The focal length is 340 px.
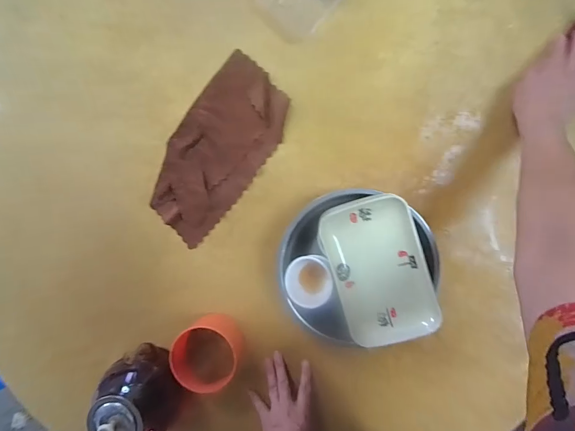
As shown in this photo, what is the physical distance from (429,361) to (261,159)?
1.429ft

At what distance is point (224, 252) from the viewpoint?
1.870 ft

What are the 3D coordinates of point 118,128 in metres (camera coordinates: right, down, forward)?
(-0.294, -0.152, 0.586)

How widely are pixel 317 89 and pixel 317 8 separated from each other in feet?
0.408

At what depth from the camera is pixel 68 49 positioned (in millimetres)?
581

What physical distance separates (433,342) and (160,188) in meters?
0.523

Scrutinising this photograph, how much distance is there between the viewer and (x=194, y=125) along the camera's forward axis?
554mm

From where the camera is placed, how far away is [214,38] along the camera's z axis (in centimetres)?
56.8

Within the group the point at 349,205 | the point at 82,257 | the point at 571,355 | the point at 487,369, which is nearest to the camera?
the point at 571,355

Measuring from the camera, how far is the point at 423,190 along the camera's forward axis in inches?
20.93

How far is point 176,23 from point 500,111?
21.37 inches

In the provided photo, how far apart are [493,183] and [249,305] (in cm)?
43.2

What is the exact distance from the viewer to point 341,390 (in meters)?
0.585

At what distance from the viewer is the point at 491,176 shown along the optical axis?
51.5cm

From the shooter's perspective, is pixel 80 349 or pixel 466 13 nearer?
pixel 466 13

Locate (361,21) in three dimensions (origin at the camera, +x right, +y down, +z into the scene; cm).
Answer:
(11.7, -30.6, 53.1)

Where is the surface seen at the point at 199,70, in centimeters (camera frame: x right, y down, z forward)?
(-15.1, -25.0, 58.0)

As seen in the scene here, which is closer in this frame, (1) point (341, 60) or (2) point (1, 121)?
(1) point (341, 60)

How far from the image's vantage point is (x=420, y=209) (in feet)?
1.767

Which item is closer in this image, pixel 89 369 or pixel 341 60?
pixel 341 60

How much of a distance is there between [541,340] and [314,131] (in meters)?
0.402

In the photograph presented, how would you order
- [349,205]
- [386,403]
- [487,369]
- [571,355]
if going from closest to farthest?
[571,355]
[349,205]
[487,369]
[386,403]

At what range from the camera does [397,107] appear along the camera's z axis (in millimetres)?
542
